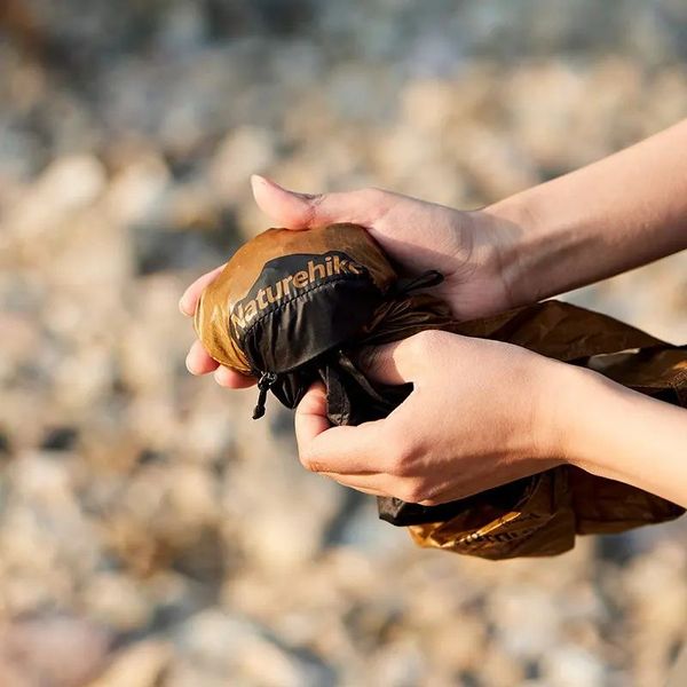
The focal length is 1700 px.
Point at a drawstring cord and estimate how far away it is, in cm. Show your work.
Pixel: (262, 393)
Endpoints: (255, 419), (269, 372)
Size in pixels = sqrt((269 - 255)^2 + (419 - 372)^2) = 49 px
Actual size ≈ 2.3 cm
Depth = focal length * actual size / size in pixels = 1700 * 2.3 / 49 = 79.8 cm
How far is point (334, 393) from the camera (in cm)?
79.3
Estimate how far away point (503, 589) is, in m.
1.125
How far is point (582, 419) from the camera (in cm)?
75.0
